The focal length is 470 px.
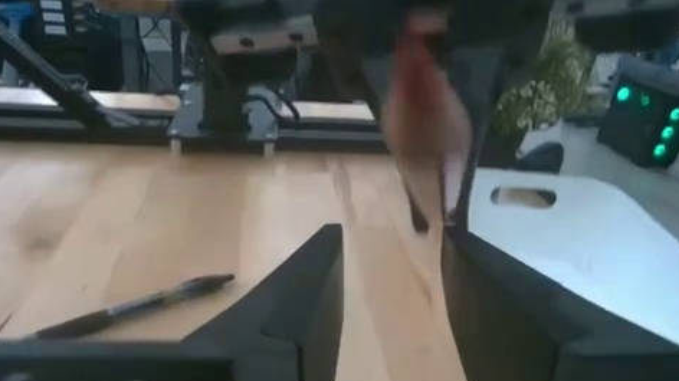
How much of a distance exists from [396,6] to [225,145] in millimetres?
416

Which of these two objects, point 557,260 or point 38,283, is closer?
point 38,283

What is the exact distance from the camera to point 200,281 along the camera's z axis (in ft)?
1.104

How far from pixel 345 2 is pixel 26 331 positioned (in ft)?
0.924

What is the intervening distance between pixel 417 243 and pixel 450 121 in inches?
11.35

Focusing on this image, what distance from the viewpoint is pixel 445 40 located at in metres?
0.150

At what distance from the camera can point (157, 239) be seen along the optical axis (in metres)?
0.385

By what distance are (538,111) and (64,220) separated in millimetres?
421

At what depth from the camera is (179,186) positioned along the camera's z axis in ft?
1.525

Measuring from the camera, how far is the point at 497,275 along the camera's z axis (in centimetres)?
8.1

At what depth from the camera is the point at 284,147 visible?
56.2 centimetres

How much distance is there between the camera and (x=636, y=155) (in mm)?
2865

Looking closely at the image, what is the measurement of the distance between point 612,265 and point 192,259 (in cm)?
32.8

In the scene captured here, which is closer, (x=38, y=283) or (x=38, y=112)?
(x=38, y=283)

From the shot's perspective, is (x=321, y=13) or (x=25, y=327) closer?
(x=321, y=13)

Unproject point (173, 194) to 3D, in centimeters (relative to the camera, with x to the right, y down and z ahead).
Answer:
(-16.0, 0.4, 45.0)

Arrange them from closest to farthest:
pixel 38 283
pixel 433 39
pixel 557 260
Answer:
pixel 433 39
pixel 38 283
pixel 557 260

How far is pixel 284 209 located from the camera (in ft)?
1.467

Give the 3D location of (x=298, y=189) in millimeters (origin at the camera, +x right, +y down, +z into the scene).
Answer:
(-42, -2, 485)

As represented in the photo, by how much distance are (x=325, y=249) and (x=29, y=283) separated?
319 millimetres

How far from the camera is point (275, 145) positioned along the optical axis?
22.01 inches

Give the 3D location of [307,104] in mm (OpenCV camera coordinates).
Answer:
(-49, -132, 710)

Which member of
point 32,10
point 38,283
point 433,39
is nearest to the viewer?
point 433,39
